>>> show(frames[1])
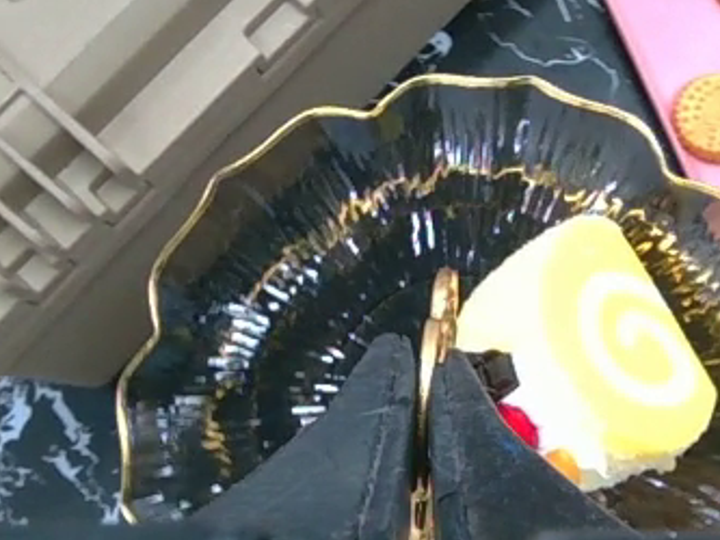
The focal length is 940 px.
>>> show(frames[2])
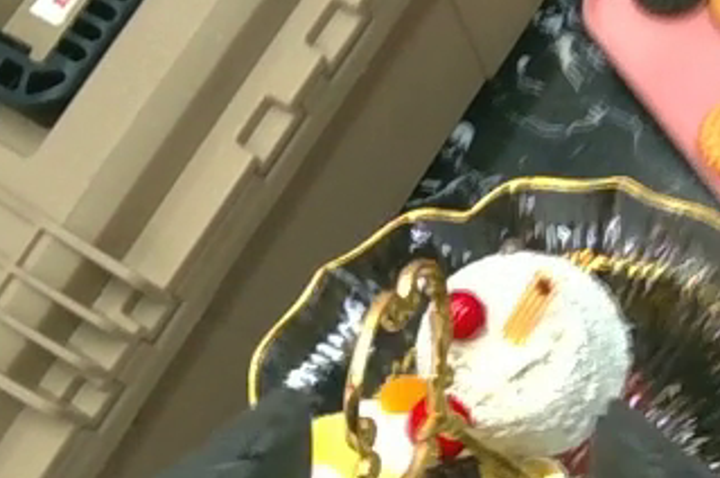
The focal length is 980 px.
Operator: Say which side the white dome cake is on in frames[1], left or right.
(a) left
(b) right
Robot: (b)
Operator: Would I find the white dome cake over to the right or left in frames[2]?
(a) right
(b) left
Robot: (a)
